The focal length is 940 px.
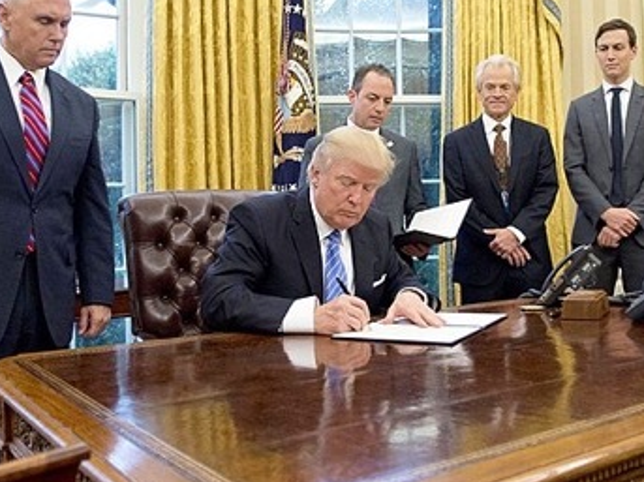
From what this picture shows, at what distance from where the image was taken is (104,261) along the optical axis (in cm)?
284

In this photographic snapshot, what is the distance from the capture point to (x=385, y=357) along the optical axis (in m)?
1.87

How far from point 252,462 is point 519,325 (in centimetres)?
137

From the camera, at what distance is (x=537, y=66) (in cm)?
556

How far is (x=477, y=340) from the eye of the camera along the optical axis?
209 cm

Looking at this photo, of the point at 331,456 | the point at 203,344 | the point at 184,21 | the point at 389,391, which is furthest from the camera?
the point at 184,21

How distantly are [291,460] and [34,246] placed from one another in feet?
5.60

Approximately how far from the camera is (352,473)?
105cm

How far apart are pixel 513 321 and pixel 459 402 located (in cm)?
106

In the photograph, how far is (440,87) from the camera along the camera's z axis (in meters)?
5.59

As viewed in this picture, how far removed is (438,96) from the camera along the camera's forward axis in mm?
5587

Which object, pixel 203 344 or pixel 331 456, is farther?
pixel 203 344

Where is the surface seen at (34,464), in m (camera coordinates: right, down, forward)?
(-0.24, 0.19, 0.80)

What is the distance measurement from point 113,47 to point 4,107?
2.57 m

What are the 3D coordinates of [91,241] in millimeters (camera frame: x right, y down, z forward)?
(-681, 1, 2821)

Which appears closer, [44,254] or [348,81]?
[44,254]

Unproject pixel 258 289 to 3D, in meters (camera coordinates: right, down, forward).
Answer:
(-0.17, 0.13, 2.49)

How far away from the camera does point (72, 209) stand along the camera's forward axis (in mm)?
2775

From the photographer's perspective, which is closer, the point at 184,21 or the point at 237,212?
the point at 237,212

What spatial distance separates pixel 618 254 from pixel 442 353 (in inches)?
88.5

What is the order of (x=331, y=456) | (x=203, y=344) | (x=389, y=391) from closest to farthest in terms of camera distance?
1. (x=331, y=456)
2. (x=389, y=391)
3. (x=203, y=344)

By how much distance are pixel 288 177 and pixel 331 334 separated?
2.70m

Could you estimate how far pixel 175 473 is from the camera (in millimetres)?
1068
